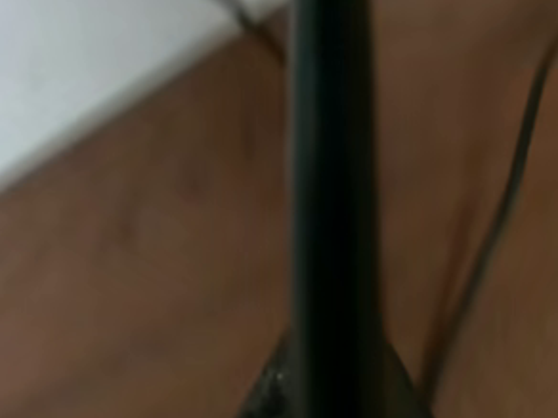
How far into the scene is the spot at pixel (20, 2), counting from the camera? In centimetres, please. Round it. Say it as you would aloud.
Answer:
twenty-two centimetres
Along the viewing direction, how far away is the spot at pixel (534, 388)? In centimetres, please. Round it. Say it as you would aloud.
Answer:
twenty-three centimetres
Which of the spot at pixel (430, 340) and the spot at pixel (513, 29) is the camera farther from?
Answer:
the spot at pixel (513, 29)
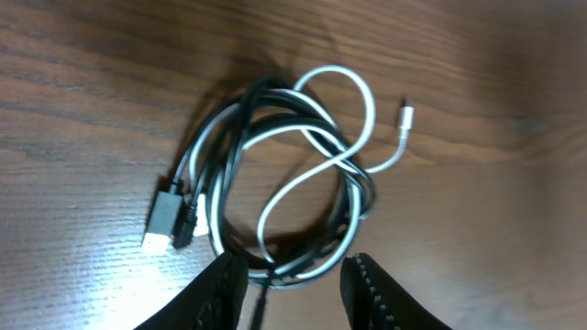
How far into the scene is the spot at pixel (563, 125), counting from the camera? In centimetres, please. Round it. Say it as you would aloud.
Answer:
thirty-six centimetres
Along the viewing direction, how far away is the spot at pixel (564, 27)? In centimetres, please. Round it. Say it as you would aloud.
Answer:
thirty-two centimetres
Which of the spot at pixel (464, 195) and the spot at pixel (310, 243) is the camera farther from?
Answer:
the spot at pixel (464, 195)
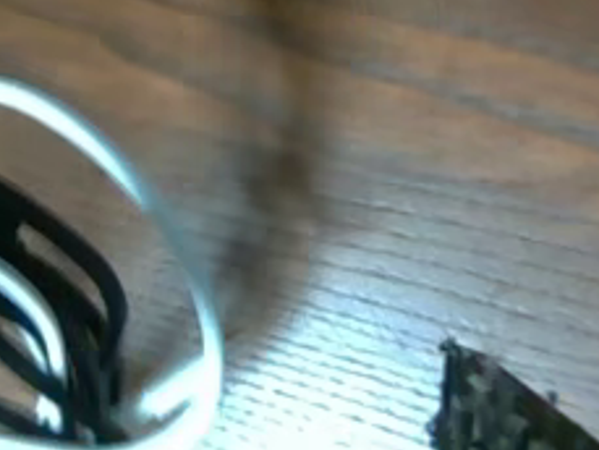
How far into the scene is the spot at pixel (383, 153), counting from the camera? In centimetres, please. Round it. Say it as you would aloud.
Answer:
twenty centimetres
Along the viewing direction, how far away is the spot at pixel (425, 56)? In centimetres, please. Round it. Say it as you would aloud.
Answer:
twenty centimetres
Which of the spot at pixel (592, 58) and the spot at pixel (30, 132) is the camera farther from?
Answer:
the spot at pixel (30, 132)
